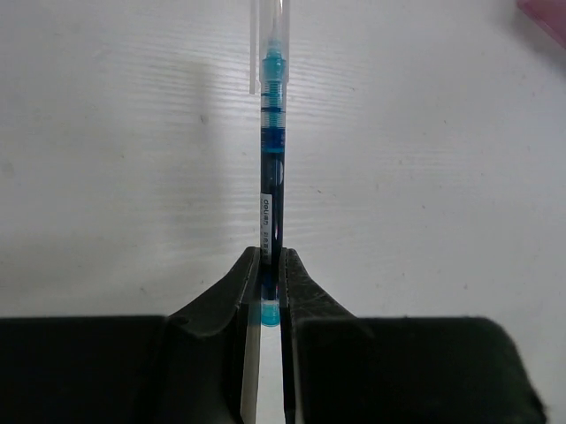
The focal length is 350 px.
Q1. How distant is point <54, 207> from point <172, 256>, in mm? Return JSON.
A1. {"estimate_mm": 59}

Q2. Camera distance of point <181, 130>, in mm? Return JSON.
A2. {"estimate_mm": 177}

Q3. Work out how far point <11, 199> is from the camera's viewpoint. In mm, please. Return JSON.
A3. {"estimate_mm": 151}

